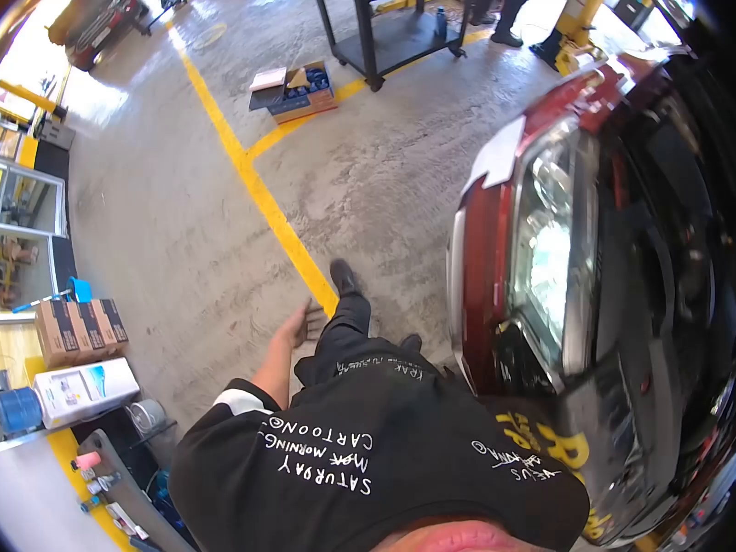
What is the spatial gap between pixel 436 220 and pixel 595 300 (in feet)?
3.803

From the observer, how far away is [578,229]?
1.243ft

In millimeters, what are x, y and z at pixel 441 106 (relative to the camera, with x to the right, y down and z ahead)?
(470, -1072, 1520)

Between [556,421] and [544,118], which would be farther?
[544,118]

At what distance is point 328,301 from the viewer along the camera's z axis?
4.733ft

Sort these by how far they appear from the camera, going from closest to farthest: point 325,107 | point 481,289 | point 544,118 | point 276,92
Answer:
point 544,118, point 481,289, point 276,92, point 325,107

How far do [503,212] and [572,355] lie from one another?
338mm

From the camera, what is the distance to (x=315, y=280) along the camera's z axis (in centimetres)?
147.8

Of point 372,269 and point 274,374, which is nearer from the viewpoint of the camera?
point 274,374

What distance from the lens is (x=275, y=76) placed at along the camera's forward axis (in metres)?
1.345

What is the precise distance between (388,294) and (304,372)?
3.046ft

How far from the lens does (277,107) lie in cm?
136.8

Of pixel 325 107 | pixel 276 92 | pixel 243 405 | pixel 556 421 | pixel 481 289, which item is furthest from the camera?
pixel 325 107

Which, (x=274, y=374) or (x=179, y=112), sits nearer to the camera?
(x=274, y=374)

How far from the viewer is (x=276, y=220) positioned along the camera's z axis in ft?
5.092

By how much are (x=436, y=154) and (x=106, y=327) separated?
2677 millimetres

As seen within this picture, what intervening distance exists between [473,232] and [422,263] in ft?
2.585

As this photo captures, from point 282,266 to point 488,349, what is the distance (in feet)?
3.996

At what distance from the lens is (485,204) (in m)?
0.636

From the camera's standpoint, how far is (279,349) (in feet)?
1.857

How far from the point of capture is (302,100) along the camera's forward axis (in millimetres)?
1395

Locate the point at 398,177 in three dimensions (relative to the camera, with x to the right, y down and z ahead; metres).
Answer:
(0.171, -0.545, 1.497)

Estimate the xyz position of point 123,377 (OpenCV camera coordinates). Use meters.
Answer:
(-1.910, 0.794, 1.489)
